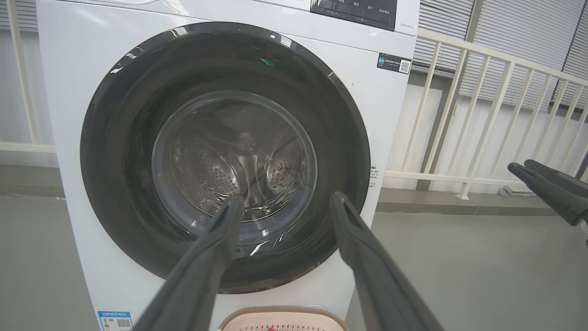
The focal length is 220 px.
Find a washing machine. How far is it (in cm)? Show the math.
Location: (223, 98)
Edges: (59, 165), (386, 165)
Span in pixels = 386 - 59 = 327 px
True span ≈ 59.4 cm
Depth = focal length · true span / span in pixels = 220 · 59.4 / 327 = 40.0 cm
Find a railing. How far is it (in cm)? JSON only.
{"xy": [442, 40], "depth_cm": 125.1}
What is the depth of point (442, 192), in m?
1.79
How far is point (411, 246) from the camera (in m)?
1.12
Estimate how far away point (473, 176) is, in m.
1.61
